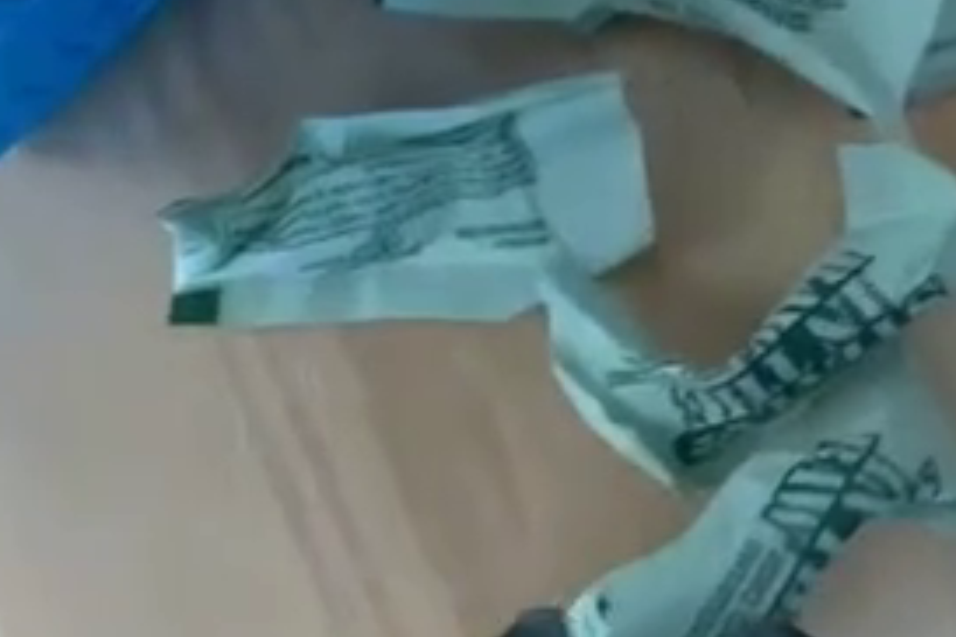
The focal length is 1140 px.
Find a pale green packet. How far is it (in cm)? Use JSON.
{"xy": [421, 208], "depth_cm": 13.1}
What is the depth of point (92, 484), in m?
0.151
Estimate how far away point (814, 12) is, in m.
0.114
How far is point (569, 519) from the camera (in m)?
0.142
